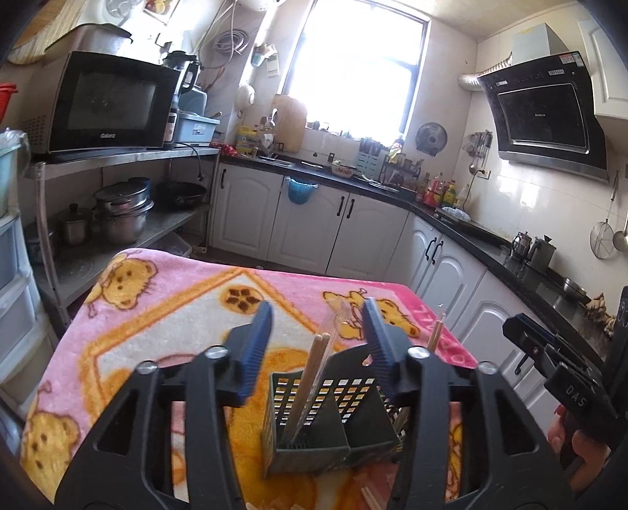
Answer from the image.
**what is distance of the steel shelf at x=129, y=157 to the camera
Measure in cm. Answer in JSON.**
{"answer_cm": 55.7}

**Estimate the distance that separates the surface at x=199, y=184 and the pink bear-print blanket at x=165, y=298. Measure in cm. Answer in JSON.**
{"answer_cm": 121.9}

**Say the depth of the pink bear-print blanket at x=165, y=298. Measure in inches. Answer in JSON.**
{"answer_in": 15.1}

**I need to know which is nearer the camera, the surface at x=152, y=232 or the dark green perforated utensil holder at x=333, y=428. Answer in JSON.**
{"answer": "dark green perforated utensil holder at x=333, y=428"}

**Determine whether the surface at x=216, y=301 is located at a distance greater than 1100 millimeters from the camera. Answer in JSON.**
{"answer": false}

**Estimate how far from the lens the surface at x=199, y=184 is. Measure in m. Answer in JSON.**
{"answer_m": 1.392}

